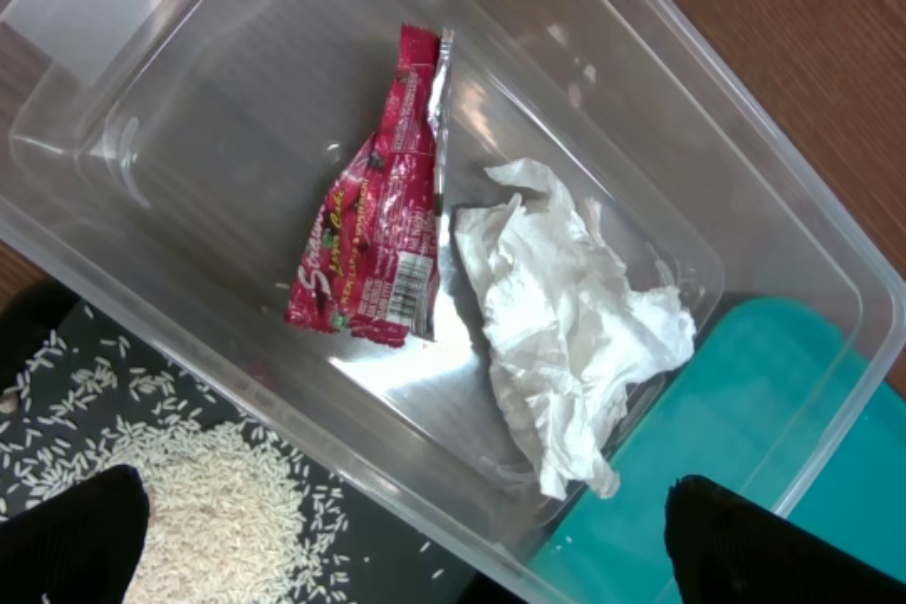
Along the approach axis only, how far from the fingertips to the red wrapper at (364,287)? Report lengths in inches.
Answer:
Along where the gripper points, the separation between its tips and the red wrapper at (364,287) is 6.3 in.
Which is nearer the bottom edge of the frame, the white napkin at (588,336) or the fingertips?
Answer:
The fingertips are nearer the bottom of the frame than the white napkin at (588,336).
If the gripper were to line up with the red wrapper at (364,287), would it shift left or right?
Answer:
In this image, the red wrapper at (364,287) sits on the gripper's left.
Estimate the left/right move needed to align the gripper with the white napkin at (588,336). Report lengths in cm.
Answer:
The left/right gap between the gripper fingers and the white napkin at (588,336) measures 8.2 cm right.
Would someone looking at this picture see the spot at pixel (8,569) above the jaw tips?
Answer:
No.
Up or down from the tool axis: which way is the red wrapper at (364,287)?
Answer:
In the tool frame, pointing straight at the red wrapper at (364,287) requires the gripper to move down.
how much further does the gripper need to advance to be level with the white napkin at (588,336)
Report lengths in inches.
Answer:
Looking down the gripper's axis, the fingertips are behind the white napkin at (588,336) by 6.0 in.
